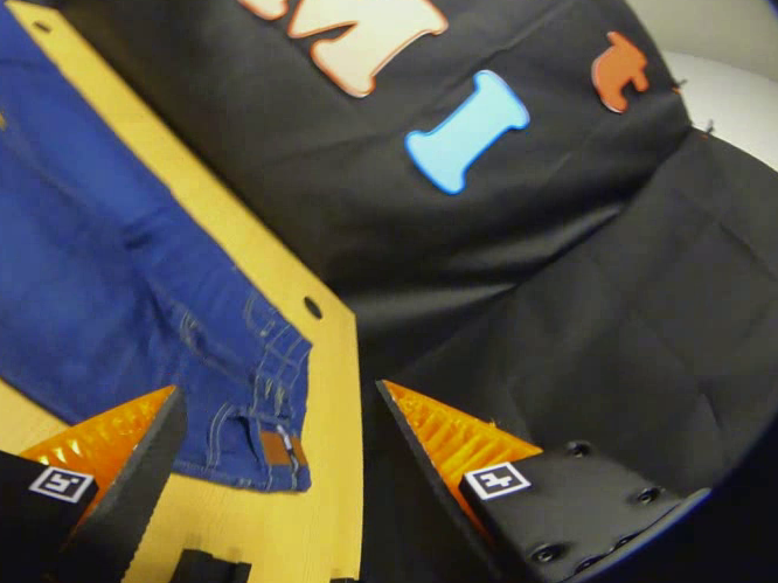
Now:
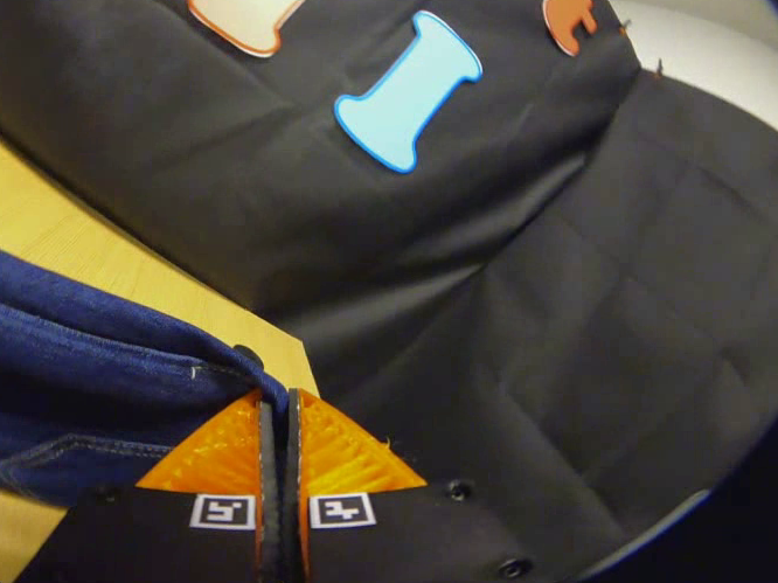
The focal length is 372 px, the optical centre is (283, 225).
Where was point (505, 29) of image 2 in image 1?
[555, 87]
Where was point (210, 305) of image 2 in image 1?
[292, 271]
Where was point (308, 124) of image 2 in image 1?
[386, 148]
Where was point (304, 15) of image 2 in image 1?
[393, 67]
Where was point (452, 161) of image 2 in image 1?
[494, 191]
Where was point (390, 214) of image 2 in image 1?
[438, 225]
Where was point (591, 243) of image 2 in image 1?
[608, 277]
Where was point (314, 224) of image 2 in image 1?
[380, 221]
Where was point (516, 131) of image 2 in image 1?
[550, 172]
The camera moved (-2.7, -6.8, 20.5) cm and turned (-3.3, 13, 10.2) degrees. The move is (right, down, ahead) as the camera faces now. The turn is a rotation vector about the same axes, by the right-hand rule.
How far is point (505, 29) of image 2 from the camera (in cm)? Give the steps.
Match in image 1: (555, 87)
Lens distortion: too large to triangulate
Depth by eye ≈ 46.0 cm
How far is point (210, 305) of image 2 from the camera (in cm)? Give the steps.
Match in image 1: (292, 271)
Lens distortion: too large to triangulate
Depth by eye ≈ 56.4 cm
